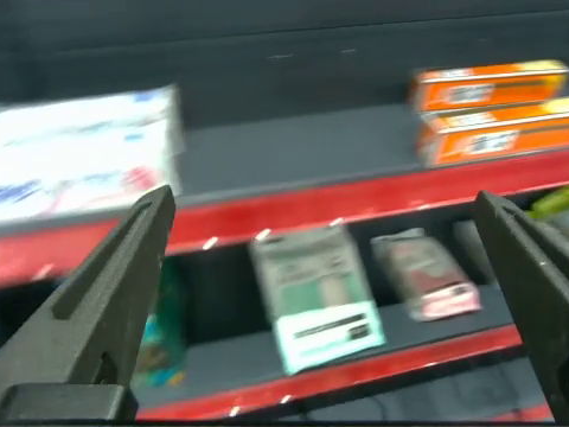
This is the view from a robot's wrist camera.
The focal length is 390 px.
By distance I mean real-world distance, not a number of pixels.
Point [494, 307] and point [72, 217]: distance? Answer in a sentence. The distance separating point [494, 307] and point [72, 217] is roughly 730 millimetres.
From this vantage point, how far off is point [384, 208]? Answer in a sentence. The camera sees point [384, 208] at a depth of 404 millimetres.
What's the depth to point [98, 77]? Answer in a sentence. Seen from the camera, point [98, 77] lies at a depth of 560 millimetres.
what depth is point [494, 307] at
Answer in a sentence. The range from the camera to point [494, 307] is 734 millimetres.
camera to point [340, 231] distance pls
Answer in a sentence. The range from the camera to point [340, 231] is 730 millimetres.
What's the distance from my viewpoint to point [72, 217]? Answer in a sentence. Seen from the camera, point [72, 217] lies at a depth of 364 millimetres.
